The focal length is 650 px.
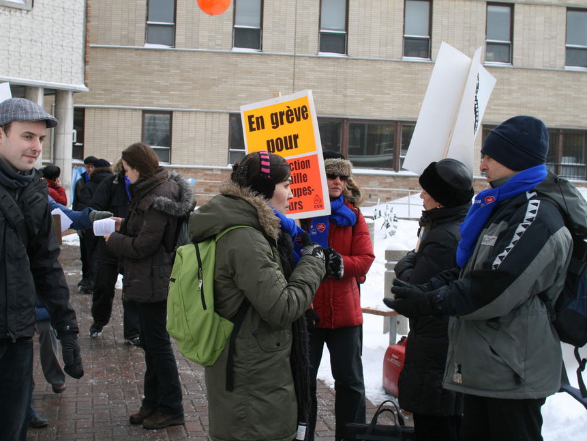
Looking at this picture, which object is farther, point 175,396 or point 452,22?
point 452,22

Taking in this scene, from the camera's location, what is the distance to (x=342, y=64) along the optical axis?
71.5ft

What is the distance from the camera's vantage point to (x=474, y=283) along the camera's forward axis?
2980mm

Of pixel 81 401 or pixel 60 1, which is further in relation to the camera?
pixel 60 1

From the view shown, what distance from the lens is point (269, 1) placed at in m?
21.4

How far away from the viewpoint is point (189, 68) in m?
21.2

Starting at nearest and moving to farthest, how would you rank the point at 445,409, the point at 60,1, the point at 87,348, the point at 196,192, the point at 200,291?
the point at 200,291
the point at 445,409
the point at 87,348
the point at 60,1
the point at 196,192

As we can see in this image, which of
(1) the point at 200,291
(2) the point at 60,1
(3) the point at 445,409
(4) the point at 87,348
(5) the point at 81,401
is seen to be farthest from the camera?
(2) the point at 60,1

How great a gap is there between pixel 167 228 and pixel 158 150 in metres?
17.2

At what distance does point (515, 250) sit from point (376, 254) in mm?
11073

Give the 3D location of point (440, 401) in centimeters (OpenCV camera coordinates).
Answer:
(81, 100, 364)

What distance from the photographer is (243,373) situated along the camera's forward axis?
9.92ft

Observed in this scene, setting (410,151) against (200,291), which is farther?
(410,151)

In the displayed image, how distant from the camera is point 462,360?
315 cm

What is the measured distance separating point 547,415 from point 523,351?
2016 mm

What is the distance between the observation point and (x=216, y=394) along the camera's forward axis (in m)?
3.10

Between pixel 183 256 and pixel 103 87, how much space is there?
1929 cm

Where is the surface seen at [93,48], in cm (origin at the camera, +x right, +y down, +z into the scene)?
(-645, -554, 2083)

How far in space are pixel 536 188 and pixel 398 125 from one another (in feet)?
64.7

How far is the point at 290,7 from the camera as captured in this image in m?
21.5

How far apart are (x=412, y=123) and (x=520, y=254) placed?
2002 centimetres

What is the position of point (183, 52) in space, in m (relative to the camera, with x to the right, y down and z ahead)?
(-3.59, -5.45, 21.08)

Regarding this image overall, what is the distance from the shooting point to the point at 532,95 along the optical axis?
22.7 meters
